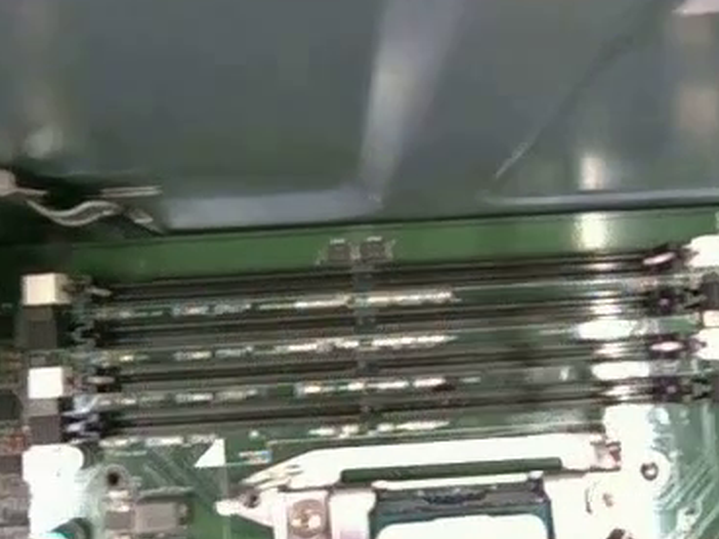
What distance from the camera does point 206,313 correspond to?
18.1 centimetres

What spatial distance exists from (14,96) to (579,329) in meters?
0.13

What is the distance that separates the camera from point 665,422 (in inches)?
7.31

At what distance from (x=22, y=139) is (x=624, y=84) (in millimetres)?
95

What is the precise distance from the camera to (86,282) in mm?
174

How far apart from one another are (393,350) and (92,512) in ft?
0.26

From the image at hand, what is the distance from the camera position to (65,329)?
0.547ft

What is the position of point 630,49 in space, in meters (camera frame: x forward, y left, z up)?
(0.101, -0.034, 0.028)

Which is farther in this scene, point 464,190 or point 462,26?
point 464,190

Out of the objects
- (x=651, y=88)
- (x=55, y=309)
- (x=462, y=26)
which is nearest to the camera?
(x=462, y=26)

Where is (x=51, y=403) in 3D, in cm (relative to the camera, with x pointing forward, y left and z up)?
(16.1, 6.5, -2.8)

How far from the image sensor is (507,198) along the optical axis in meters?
0.18

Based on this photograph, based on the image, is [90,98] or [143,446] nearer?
[90,98]

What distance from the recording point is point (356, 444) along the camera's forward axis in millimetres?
180

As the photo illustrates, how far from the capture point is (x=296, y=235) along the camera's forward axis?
0.19m

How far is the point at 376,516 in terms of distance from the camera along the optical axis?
173mm

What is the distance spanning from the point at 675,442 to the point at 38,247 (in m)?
0.16

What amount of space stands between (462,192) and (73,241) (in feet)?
0.30

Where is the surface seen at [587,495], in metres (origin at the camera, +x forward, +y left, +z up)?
(0.176, -0.052, -0.052)

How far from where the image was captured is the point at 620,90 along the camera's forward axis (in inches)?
4.58

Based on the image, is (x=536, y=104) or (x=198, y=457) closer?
(x=536, y=104)

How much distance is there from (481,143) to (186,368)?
0.09 meters

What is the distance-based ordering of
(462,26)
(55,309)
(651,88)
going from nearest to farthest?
1. (462,26)
2. (651,88)
3. (55,309)
